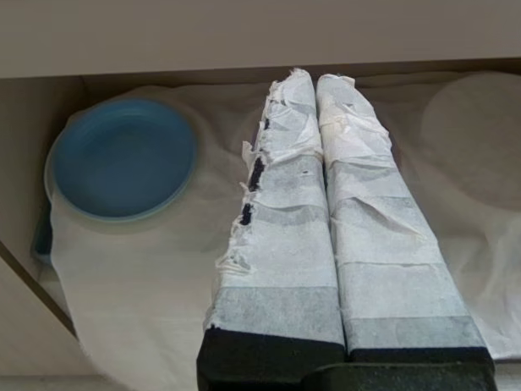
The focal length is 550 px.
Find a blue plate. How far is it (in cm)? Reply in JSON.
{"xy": [123, 156], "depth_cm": 79.4}
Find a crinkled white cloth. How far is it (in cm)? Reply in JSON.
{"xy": [150, 273], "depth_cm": 71.0}
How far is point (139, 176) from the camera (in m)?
0.774
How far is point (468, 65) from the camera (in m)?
0.885
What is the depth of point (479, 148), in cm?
77.7
